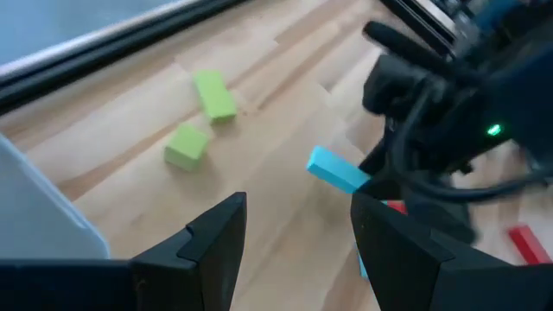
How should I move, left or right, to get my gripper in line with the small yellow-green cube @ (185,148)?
Left
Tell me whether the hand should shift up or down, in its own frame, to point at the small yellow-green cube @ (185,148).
Down
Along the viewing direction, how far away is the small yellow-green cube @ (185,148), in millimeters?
250 millimeters
